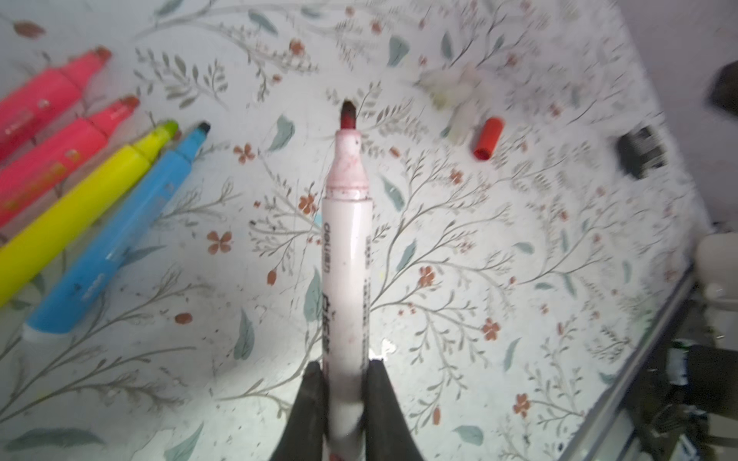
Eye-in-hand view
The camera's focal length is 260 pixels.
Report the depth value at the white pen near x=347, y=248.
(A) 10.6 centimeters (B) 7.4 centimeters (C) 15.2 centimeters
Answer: B
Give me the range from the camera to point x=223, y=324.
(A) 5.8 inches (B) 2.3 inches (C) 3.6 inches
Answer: A
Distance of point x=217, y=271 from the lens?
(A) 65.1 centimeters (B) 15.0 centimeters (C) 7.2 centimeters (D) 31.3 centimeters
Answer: B
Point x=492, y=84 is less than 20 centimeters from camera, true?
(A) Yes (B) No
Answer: B
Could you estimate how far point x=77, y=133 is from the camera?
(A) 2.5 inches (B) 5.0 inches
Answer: B
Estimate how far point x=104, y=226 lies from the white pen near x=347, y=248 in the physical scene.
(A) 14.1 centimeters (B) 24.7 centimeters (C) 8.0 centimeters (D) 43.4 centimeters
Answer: A
